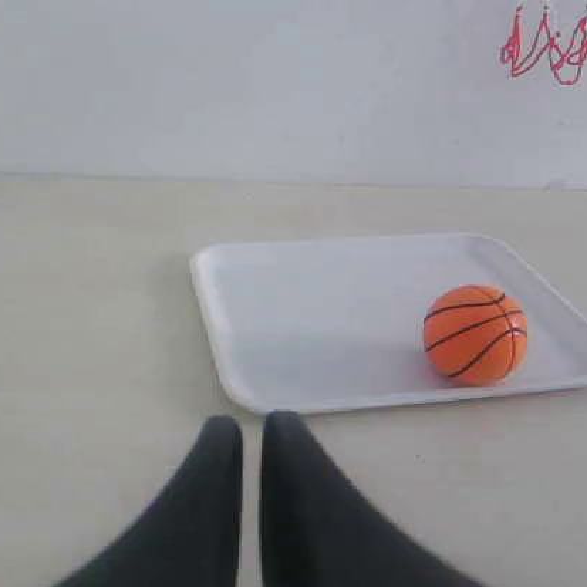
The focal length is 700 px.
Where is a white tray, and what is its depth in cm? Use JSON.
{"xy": [326, 314], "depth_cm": 48.7}
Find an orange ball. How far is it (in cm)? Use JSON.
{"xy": [475, 334], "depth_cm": 40.6}
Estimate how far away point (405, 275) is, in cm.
54.0
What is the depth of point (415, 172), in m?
0.68
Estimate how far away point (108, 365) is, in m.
0.43
